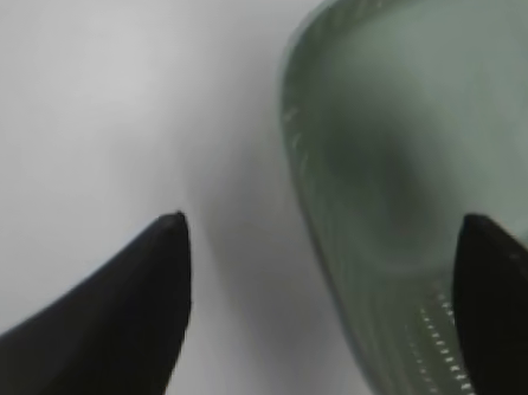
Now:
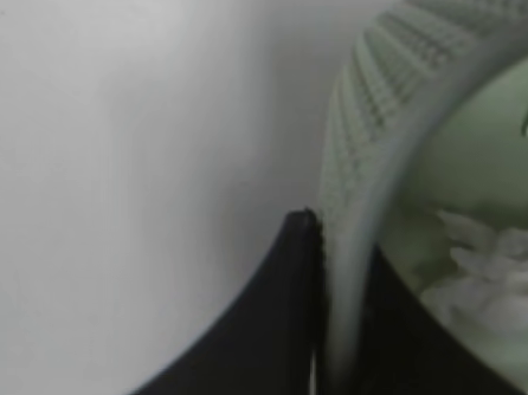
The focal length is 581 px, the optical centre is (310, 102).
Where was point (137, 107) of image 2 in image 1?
[173, 171]
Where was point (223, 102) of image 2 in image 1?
[248, 151]
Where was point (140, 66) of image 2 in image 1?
[169, 134]
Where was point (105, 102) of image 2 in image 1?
[145, 173]
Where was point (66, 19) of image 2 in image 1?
[98, 106]
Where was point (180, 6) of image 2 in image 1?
[194, 74]
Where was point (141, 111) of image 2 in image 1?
[177, 175]
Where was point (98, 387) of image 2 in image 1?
out of view
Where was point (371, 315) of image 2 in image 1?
on the gripper
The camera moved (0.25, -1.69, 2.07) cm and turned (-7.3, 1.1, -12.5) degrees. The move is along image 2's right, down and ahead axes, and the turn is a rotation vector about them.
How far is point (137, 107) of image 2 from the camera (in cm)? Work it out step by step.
In image 1: (173, 171)
Lens distortion: small
Without the rotation = (173, 171) rotated by (7.3, -1.1, 12.5) degrees = (158, 65)
Parallax in y = 65 - 107 = -42 px
Pixels from centre = 65 - 102 = -37 px
Depth = (focal length * move down - pixels from centre * move ahead) / parallax = (581 * (-1.69) - (-37) * 2.07) / (-42) = (-981.89 - (-76.59)) / (-42) = -905.3 / (-42) = 21.6 cm
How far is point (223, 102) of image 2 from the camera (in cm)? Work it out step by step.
In image 1: (248, 151)
Lens distortion: small
Without the rotation = (248, 151) rotated by (7.3, -1.1, 12.5) degrees = (236, 62)
Parallax in y = 62 - 102 = -40 px
Pixels from centre = 62 - 102 = -40 px
Depth = (focal length * move down - pixels from centre * move ahead) / parallax = (581 * (-1.69) - (-40) * 2.07) / (-40) = (-981.89 - (-82.8)) / (-40) = -899.09 / (-40) = 22.5 cm
